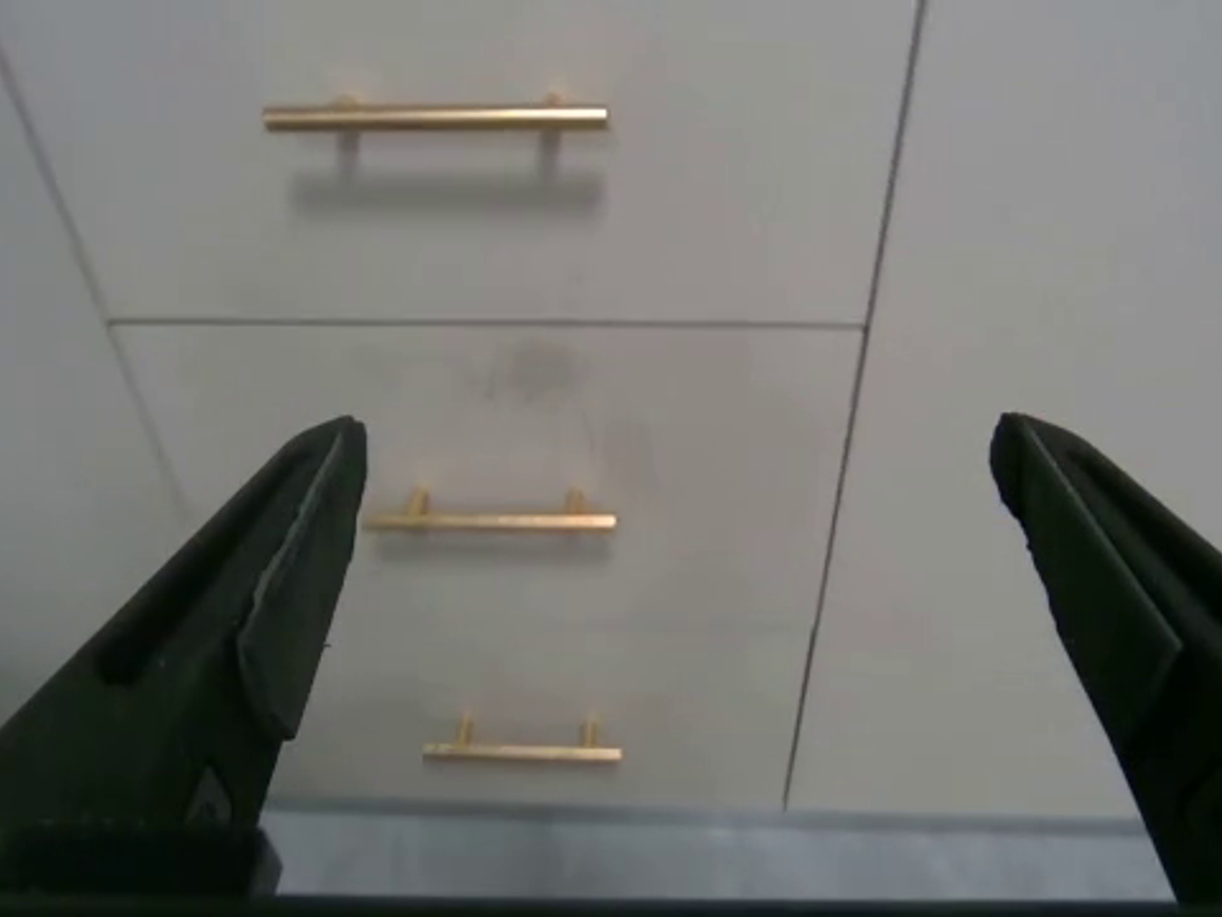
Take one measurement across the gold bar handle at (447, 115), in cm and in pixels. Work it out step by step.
True span ≈ 15.3 cm
Endpoints: (263, 115), (607, 115)
Span in pixels = 607 − 263 = 344 px
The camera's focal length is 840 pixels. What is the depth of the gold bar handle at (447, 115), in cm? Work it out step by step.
Distance = focal length × true span / span in pixels = 840 × 15.3 / 344 = 37.4 cm
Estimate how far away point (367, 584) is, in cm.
58.9
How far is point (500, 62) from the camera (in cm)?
36.9
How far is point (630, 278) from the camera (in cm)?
44.0
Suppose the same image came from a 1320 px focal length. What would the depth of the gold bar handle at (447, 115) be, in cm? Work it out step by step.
Distance = focal length × true span / span in pixels = 1320 × 15.3 / 344 = 58.7 cm
